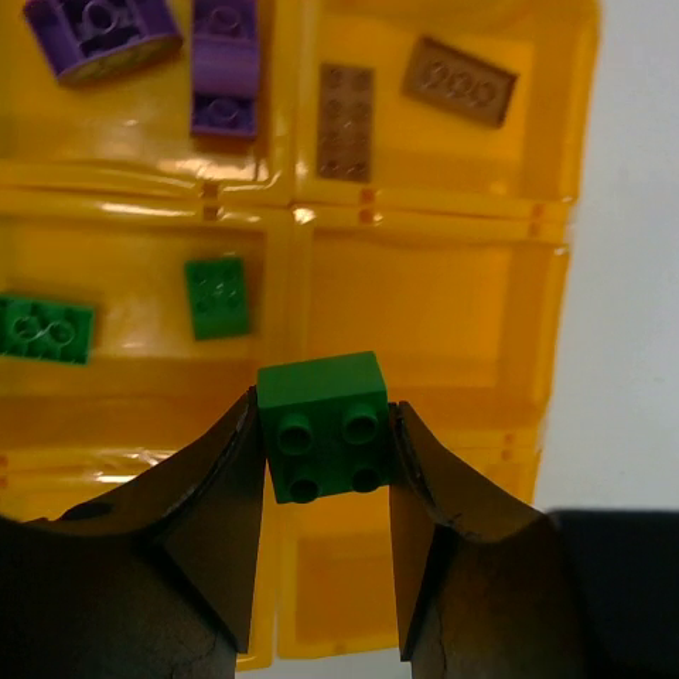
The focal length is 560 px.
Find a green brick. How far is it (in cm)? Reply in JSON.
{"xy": [323, 406], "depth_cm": 13.3}
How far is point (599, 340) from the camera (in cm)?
39.5
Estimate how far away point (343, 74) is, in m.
0.302
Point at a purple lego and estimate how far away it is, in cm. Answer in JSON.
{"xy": [91, 38], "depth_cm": 24.4}
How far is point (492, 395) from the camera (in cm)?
35.8
